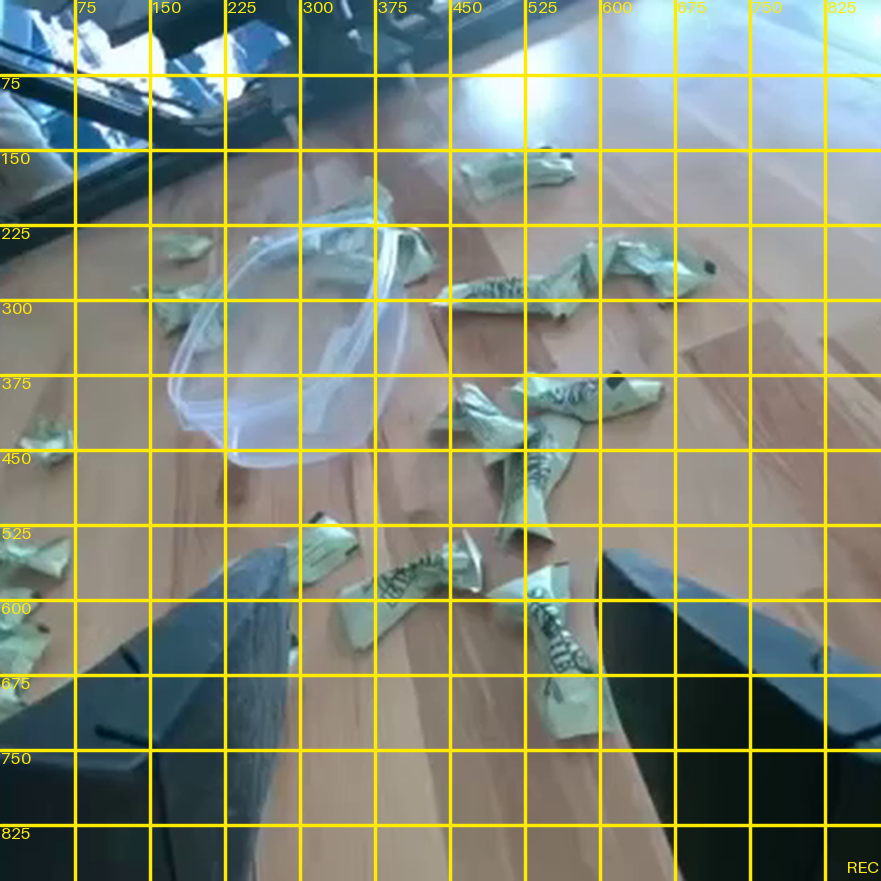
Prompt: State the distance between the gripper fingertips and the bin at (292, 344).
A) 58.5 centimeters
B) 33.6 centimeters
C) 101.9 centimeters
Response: B)

